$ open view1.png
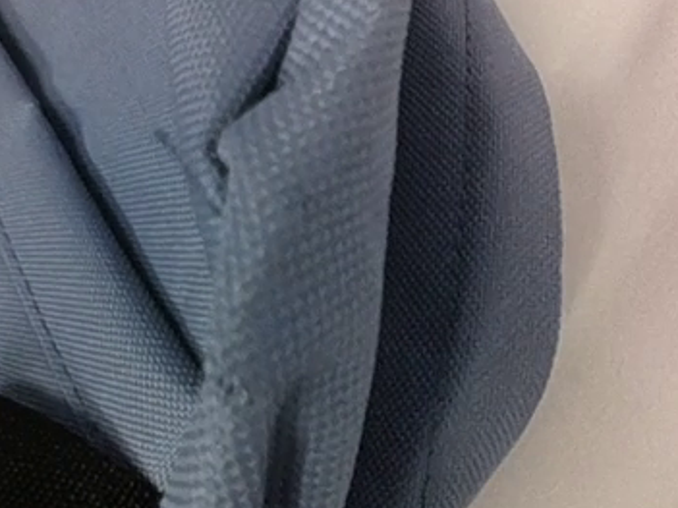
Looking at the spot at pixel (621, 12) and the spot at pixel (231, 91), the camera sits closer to the spot at pixel (231, 91).
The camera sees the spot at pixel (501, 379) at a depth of 11.2 cm.
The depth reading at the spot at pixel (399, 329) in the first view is 10.8 cm.
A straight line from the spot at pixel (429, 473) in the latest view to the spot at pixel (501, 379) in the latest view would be 2.1 cm long.
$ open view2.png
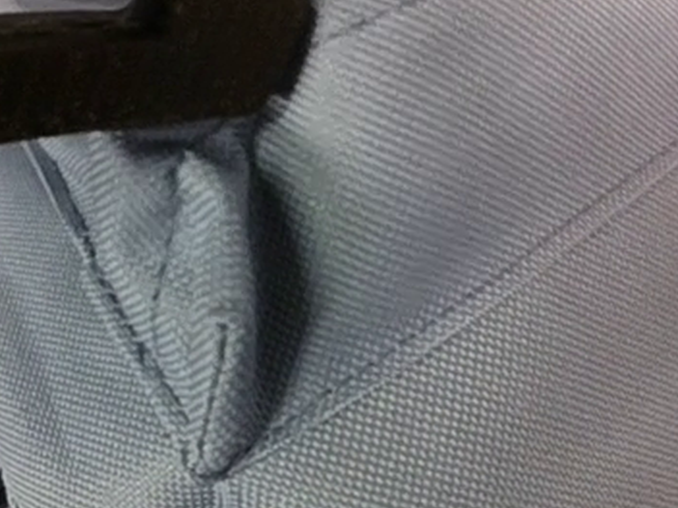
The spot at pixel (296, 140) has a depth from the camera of 8.1 cm.
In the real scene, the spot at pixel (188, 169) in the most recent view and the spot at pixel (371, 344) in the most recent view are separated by 3.1 cm, point to point.
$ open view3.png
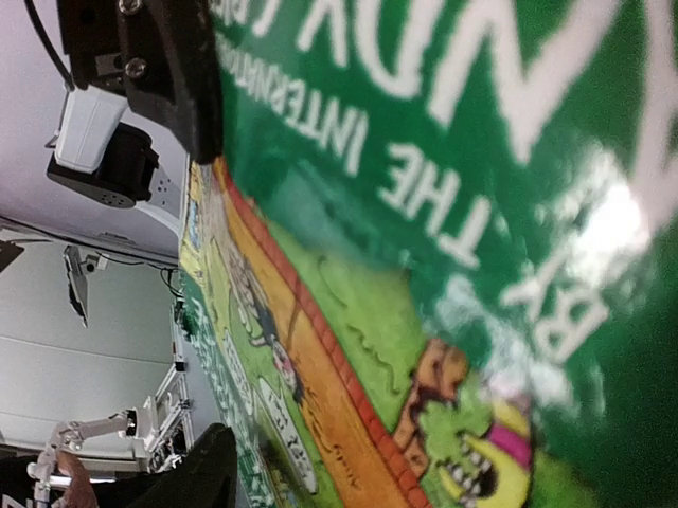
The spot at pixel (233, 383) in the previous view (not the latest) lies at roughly 7.6 cm from the camera.
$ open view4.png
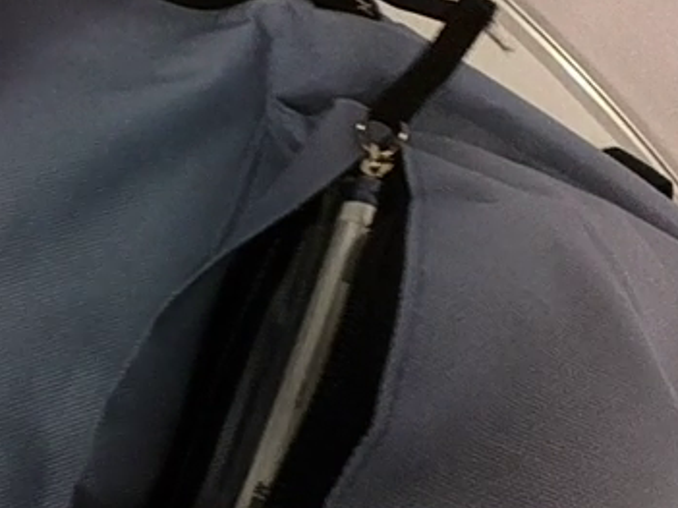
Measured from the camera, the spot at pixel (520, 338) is 11.5 cm away.
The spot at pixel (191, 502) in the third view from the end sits 7.9 cm from the camera.
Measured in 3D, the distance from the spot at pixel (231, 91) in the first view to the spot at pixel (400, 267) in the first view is 4.0 cm.
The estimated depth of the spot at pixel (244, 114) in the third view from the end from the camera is 7.7 cm.
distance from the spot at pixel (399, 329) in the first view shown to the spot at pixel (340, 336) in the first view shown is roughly 2.6 cm
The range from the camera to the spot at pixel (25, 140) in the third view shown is 55.4 cm.
